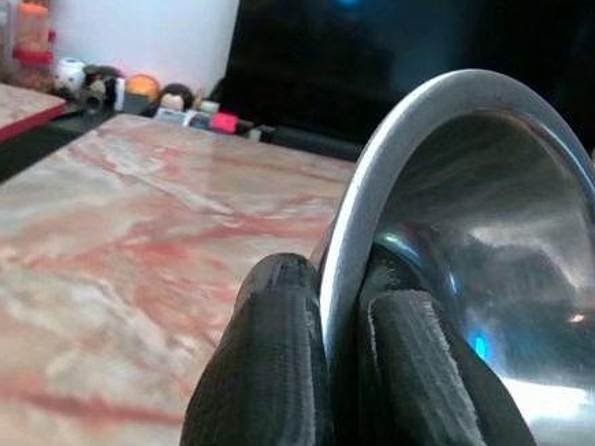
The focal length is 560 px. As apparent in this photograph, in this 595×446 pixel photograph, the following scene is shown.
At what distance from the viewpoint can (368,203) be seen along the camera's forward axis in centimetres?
8.8

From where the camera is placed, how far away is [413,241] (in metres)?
0.158

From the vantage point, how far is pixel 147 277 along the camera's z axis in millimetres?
493

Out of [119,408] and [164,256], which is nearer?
[119,408]

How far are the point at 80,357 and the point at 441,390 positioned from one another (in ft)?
1.192

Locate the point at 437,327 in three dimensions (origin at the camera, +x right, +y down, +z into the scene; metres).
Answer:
(0.017, 0.013, 0.070)

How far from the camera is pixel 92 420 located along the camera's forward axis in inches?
12.92

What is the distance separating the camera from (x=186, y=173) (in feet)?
2.568

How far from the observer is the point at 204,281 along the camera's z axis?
0.512 meters

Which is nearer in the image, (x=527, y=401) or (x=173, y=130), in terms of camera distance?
(x=527, y=401)

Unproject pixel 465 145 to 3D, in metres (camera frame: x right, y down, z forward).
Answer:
(0.041, -0.019, 0.138)

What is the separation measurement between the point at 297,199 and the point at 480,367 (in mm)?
729

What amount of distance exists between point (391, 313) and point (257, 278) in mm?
21

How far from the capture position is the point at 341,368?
0.077 metres

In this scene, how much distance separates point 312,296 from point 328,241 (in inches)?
0.45

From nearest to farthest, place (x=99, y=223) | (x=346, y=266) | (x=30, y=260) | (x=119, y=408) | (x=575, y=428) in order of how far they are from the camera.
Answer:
(x=346, y=266)
(x=575, y=428)
(x=119, y=408)
(x=30, y=260)
(x=99, y=223)

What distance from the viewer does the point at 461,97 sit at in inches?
4.40

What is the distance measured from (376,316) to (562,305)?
0.119 metres

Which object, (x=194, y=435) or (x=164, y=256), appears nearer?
(x=194, y=435)

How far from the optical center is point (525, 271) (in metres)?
0.169

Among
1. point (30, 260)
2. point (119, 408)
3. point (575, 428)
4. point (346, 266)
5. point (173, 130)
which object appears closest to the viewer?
point (346, 266)

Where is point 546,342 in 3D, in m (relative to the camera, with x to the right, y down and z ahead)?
(0.076, 0.037, 0.170)

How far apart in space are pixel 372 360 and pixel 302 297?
0.012 m
